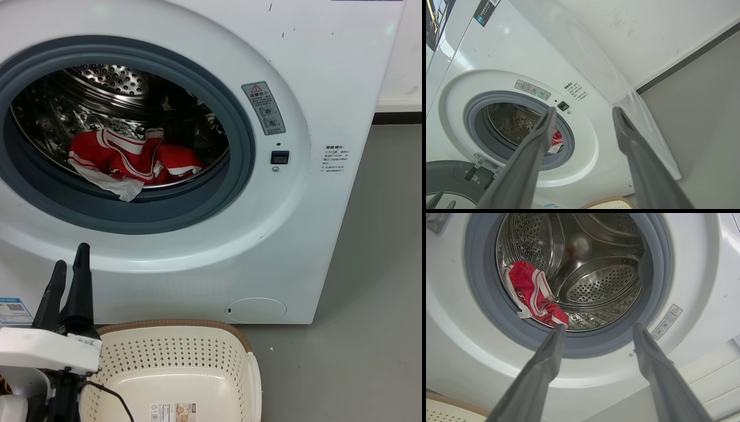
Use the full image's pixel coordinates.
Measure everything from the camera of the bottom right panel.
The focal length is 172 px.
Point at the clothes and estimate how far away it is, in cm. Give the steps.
Position in the image: (533, 293)
Opposite edges: (518, 306), (550, 289)
Apparent size = sqrt((550 - 518)^2 + (306 - 289)^2) = 36 px
Physical size: about 8.8 cm
Depth = focal length * physical size / apparent size = 172 * 8.8 / 36 = 42.0 cm
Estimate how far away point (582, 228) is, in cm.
59.1
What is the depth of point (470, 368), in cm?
36.8
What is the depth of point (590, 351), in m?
0.380
